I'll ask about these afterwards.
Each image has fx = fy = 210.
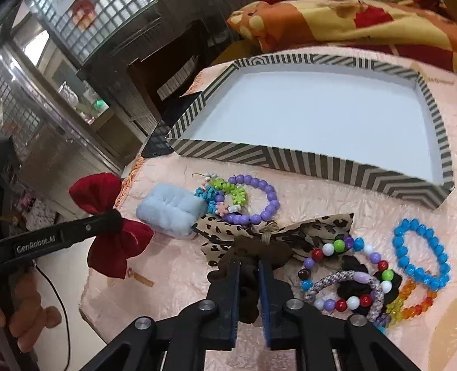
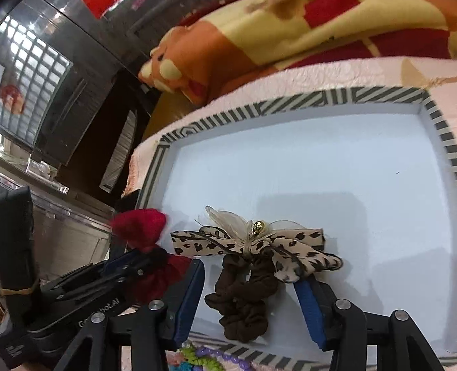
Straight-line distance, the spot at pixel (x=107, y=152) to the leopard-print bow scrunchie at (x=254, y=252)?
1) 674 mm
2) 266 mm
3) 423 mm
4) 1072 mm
3
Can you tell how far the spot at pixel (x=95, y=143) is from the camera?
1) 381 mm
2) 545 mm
1
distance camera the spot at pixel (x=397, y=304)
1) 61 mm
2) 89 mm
2
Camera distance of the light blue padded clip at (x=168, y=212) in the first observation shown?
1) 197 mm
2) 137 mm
1
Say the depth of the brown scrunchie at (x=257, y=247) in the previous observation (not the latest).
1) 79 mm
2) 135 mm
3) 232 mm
2
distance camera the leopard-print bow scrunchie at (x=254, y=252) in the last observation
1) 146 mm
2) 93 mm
1
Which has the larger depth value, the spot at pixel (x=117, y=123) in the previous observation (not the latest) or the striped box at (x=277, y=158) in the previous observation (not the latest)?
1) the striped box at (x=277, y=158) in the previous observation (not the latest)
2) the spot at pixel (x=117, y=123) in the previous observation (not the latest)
2
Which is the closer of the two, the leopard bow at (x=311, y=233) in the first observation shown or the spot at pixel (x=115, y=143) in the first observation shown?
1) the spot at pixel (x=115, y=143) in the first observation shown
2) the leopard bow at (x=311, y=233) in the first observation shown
2
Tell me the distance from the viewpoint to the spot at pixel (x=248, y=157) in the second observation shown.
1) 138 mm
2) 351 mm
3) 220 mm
3
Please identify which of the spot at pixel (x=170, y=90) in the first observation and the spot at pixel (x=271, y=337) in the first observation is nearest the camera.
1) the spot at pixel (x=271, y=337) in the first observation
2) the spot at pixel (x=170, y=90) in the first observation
1
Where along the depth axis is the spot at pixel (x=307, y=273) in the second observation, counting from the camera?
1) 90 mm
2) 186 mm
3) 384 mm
1
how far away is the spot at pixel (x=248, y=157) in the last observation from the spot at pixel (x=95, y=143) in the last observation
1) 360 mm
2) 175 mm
1
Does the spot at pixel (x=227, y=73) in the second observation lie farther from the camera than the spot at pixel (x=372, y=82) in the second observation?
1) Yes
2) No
1
